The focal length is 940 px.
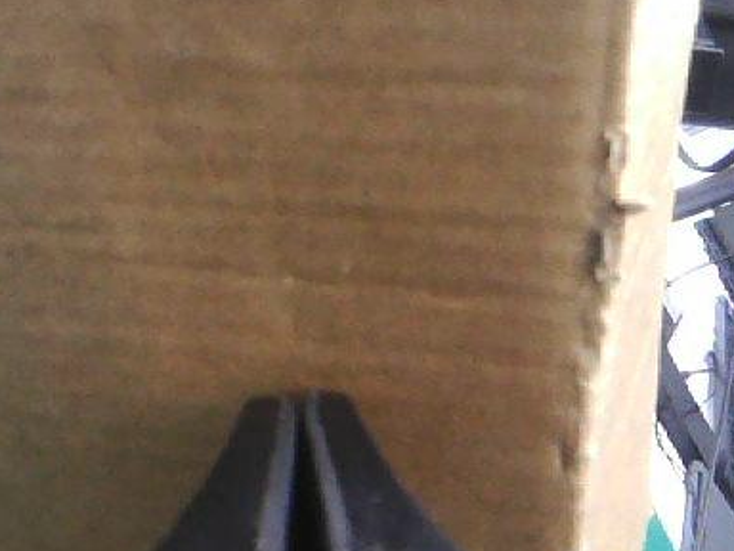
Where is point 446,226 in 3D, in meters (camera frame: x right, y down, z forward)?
(0.009, -0.006, 0.109)

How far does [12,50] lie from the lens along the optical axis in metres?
0.113

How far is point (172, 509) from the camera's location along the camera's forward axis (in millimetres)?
130

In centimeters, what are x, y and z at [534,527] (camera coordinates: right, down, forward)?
(2.0, 3.0, 12.0)

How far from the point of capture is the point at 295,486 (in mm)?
100

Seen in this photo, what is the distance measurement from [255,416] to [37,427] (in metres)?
0.041

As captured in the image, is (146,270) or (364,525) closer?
(364,525)

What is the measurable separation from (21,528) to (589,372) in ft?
0.277

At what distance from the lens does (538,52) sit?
0.331 feet

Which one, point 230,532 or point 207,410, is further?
point 207,410

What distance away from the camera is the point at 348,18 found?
10.3 cm

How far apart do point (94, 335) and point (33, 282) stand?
1.1 cm

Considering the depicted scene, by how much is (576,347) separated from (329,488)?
0.035m

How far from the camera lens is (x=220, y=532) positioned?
0.085 meters

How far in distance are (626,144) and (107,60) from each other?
0.198 feet

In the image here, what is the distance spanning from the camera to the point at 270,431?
104 millimetres

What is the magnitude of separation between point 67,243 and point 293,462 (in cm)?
4.4

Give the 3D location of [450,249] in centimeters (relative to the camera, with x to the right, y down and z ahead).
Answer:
(1.0, -0.3, 11.0)

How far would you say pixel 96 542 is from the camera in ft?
0.446

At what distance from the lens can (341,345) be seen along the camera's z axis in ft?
0.383

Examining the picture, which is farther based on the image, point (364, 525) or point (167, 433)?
point (167, 433)
